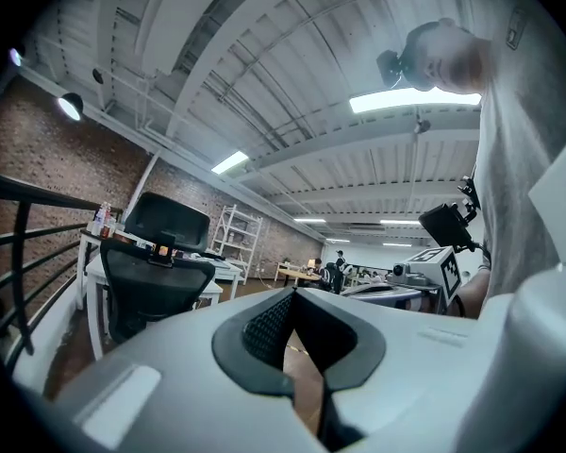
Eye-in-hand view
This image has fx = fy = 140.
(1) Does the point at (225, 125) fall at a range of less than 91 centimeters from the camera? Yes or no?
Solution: no
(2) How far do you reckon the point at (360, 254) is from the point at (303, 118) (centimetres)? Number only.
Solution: 475
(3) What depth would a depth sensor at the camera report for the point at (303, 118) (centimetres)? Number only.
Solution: 179
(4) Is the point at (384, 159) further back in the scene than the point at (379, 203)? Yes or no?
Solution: no
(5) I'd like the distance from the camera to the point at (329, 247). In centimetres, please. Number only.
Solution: 537
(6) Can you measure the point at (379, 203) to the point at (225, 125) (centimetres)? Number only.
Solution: 417
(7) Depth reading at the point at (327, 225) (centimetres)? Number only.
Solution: 500
